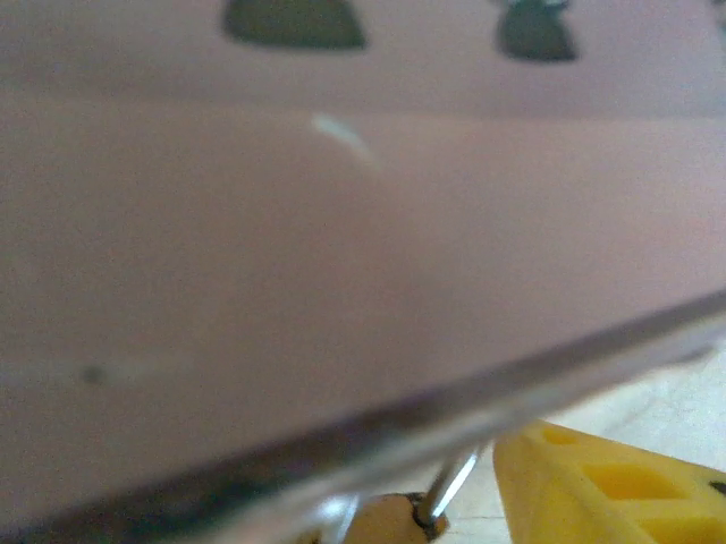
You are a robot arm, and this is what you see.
Question: Of point [81, 413] and point [302, 272], which one is farther from the camera?
Answer: point [302, 272]

Question: What is the true 3D distance from the padlock at [386, 524] to point [124, 133]? Report lengths in cm. Digits only.
Answer: 9.9

Question: What's the 3D distance point [81, 413] to point [407, 507]? Report lengths in cm. Digits only.
Answer: 6.7

Question: Identify whichever of point [405, 146] and the padlock at [386, 524] lies farther from the camera.
Answer: point [405, 146]

